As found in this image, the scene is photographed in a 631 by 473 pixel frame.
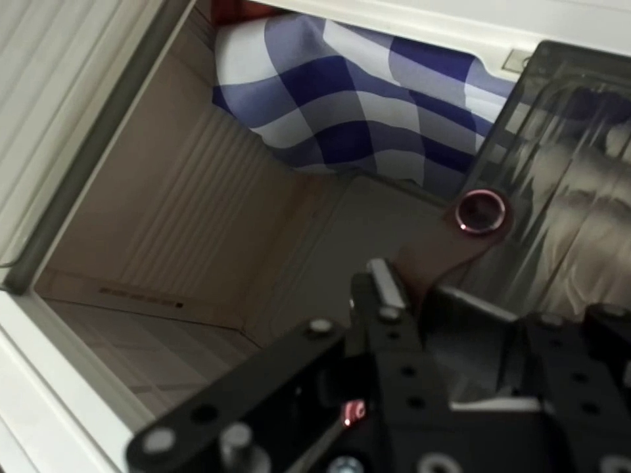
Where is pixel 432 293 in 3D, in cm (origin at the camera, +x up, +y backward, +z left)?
(-1.8, -14.7, -3.5)

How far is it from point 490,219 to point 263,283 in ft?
1.246

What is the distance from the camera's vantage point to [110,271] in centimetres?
35.8

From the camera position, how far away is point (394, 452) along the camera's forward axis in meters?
0.076

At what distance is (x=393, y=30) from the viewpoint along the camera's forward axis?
208mm

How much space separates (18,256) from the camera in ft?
0.848

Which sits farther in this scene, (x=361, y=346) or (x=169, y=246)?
(x=169, y=246)

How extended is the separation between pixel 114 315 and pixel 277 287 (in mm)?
187

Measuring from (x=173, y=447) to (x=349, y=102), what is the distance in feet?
0.968

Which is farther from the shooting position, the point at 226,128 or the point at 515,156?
the point at 226,128

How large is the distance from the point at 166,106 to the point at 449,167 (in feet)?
0.708

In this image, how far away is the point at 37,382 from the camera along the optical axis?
0.229 metres

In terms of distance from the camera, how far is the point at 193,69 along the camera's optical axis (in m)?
0.332

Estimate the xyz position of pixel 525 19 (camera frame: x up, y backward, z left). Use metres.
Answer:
(0.077, -0.173, -0.074)

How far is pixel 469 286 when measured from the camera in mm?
157

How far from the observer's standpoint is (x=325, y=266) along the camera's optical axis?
0.505m

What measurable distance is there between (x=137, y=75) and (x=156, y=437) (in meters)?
0.231

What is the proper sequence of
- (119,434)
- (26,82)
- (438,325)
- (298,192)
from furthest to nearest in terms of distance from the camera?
(298,192)
(26,82)
(119,434)
(438,325)

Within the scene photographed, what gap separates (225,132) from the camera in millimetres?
388

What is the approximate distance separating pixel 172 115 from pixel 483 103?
0.687ft

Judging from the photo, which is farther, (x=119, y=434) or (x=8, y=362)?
(x=8, y=362)

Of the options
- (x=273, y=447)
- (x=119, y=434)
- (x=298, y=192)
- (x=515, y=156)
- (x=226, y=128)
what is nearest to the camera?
(x=273, y=447)

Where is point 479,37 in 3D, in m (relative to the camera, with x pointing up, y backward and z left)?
(0.075, -0.183, -0.062)
